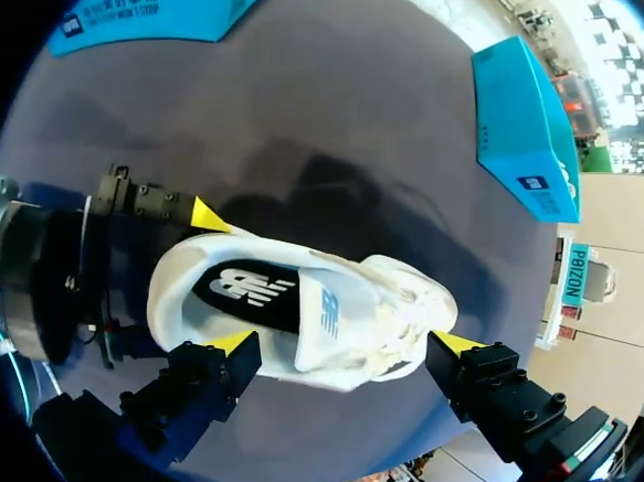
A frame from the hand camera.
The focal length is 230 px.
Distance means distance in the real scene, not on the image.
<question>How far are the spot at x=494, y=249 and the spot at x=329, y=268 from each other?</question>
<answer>about 37.1 cm</answer>
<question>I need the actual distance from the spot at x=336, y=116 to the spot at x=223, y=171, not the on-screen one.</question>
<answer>about 12.8 cm</answer>
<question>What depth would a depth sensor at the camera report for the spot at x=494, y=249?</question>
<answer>about 33.7 cm</answer>
